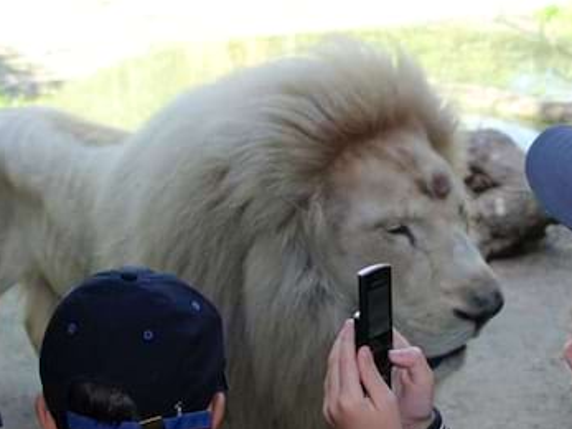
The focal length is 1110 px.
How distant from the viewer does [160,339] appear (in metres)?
1.65

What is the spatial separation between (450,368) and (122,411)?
1481 mm

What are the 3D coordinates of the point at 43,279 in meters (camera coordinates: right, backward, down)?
(-0.93, -4.23, 0.25)

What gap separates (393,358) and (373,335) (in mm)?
69

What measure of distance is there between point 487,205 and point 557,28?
1475 centimetres

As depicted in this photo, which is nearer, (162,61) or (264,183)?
(264,183)

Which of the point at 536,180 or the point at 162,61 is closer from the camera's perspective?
the point at 536,180

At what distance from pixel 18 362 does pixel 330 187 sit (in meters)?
3.14

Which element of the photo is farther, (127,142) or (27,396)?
(27,396)

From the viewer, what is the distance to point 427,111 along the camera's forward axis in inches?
123

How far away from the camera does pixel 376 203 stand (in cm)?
288

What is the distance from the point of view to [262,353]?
9.29 ft

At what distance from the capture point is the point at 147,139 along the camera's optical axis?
10.6 feet

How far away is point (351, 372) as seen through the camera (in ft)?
5.64

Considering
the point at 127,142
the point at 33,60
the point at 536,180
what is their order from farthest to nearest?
the point at 33,60 → the point at 127,142 → the point at 536,180

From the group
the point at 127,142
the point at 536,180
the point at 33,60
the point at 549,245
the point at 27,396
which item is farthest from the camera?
the point at 33,60

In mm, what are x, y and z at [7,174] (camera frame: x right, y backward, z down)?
(-1043, -4164, -151)

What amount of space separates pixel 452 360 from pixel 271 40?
1659 centimetres

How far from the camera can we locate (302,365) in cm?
280

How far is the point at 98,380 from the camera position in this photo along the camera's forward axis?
163 centimetres

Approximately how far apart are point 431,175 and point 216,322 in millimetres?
1338

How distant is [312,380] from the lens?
9.22 ft

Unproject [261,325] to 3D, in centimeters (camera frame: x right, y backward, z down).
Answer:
(-6, -281, 28)
